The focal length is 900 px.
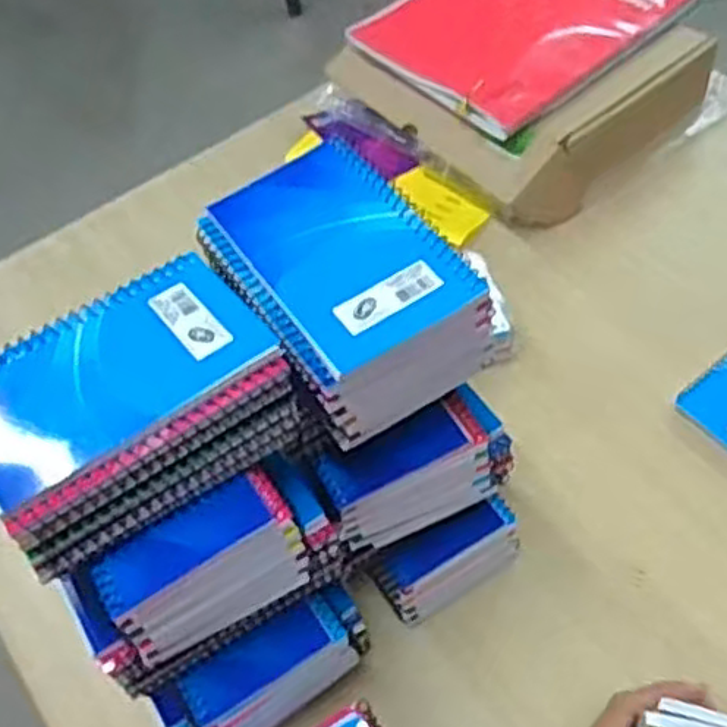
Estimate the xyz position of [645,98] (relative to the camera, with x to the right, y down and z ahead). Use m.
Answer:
(0.260, -0.244, 0.818)

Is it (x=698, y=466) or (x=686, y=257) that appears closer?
(x=698, y=466)

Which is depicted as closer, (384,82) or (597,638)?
(597,638)

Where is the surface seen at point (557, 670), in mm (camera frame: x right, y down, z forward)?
(126, 199, 582)

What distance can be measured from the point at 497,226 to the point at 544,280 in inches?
3.06

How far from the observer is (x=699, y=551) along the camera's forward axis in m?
0.625

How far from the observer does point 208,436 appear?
393 millimetres

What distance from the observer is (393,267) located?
42.0 centimetres

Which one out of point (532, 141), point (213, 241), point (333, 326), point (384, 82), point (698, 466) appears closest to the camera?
point (333, 326)

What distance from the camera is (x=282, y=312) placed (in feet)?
1.382

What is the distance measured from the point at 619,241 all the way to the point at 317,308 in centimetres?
49.6

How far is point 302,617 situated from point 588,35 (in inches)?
24.61

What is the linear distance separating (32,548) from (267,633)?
16.8cm

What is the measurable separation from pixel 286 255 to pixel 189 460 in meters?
0.109

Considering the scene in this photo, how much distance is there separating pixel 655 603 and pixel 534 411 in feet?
0.548

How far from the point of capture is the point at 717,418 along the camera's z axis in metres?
0.669

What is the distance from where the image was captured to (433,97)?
33.22 inches

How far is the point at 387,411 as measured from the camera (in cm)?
43.1

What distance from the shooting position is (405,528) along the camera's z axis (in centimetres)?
52.6

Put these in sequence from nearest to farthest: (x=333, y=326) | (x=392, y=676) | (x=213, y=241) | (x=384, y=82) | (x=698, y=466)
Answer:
1. (x=333, y=326)
2. (x=213, y=241)
3. (x=392, y=676)
4. (x=698, y=466)
5. (x=384, y=82)

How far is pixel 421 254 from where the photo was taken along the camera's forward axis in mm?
424

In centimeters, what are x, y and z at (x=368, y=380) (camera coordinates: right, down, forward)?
(0.2, 0.7, 40.0)

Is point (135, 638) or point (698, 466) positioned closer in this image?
point (135, 638)
